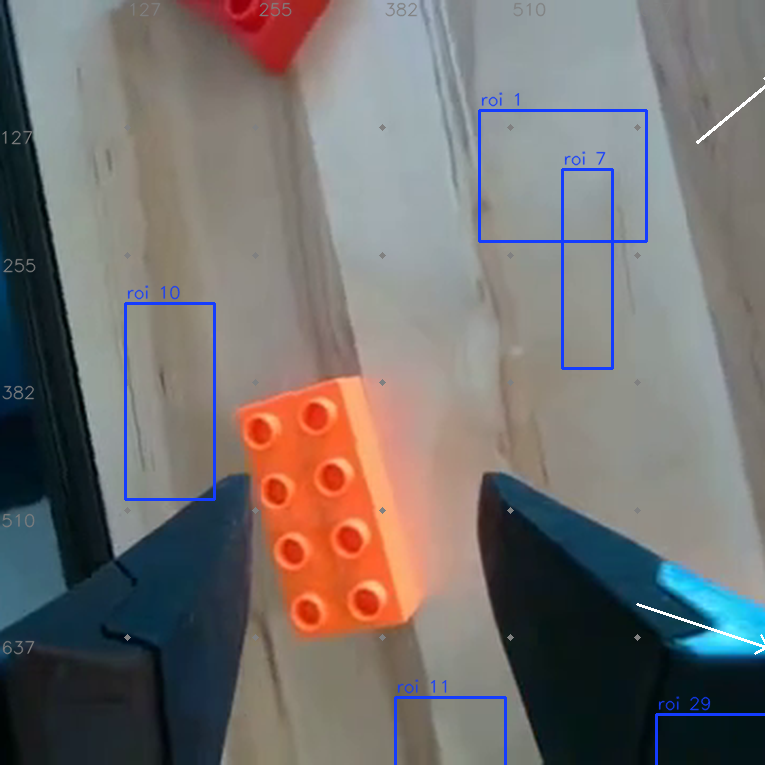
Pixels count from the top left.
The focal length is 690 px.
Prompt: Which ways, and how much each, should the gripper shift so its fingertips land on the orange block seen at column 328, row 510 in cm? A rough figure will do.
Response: Left: 1 centimeter, down: 4 centimeters and forward: 6 centimeters

